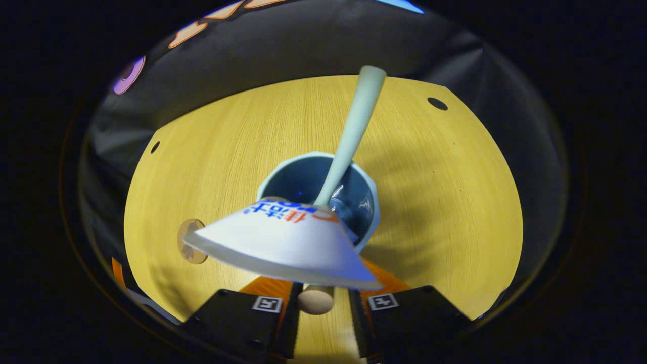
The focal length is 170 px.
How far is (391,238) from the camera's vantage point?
0.167 m

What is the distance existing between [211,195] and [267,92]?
298 millimetres

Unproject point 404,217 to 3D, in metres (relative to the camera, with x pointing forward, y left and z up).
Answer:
(0.176, -0.097, -0.042)

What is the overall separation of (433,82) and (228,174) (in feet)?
2.192

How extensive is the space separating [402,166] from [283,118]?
0.217 m

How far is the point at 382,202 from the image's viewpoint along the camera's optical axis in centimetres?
18.7

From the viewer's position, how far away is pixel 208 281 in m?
0.150

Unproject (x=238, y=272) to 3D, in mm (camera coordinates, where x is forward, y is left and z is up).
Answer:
(160, 110, -126)

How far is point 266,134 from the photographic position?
0.248m

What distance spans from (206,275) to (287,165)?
0.741ft

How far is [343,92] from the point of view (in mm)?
291

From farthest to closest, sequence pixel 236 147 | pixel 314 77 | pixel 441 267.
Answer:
pixel 314 77, pixel 236 147, pixel 441 267

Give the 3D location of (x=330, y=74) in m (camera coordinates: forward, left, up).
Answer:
(0.344, -0.018, 0.348)

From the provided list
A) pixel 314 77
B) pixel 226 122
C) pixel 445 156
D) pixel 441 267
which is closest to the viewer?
pixel 441 267

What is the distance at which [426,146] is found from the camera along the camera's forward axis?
217mm

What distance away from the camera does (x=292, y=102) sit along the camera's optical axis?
284 mm

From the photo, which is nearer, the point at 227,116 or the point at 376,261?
the point at 376,261

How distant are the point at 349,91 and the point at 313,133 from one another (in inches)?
6.35

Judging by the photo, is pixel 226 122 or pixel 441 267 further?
pixel 226 122

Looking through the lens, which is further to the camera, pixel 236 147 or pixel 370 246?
pixel 236 147

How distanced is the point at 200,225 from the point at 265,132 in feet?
0.661

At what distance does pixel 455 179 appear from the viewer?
189 mm

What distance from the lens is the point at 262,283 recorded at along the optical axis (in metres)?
0.081
